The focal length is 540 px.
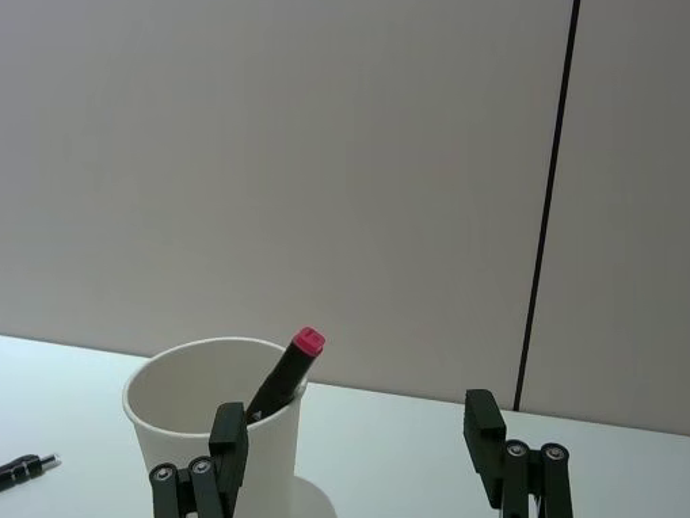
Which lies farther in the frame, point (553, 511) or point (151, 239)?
point (151, 239)

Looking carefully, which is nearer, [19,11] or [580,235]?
[580,235]

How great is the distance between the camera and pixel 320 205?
411 millimetres

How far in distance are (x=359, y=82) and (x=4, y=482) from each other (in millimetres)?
359

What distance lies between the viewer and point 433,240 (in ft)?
1.312

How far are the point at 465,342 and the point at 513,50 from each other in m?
0.216

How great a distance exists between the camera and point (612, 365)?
0.401 m

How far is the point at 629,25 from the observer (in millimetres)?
321

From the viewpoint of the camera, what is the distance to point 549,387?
0.419m

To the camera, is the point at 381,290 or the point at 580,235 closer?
the point at 580,235

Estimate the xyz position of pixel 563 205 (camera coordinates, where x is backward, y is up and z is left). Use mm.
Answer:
(-368, 37, -151)

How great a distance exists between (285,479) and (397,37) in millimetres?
281

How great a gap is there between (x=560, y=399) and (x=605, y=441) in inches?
1.67

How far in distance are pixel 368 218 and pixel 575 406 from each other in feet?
0.724

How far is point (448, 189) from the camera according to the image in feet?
1.259

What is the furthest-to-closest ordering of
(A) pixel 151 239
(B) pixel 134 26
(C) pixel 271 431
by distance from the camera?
(A) pixel 151 239 > (B) pixel 134 26 > (C) pixel 271 431

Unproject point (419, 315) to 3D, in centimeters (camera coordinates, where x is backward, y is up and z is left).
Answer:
(-42.4, -4.5, -5.9)

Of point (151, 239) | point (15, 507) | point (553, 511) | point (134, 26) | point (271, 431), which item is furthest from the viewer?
point (151, 239)

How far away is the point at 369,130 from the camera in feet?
1.253

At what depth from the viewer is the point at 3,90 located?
1.443 ft

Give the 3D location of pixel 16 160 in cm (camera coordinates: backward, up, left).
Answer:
(-46.1, 8.6, 28.7)

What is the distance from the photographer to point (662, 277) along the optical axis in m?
0.369

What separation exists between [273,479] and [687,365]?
315 millimetres
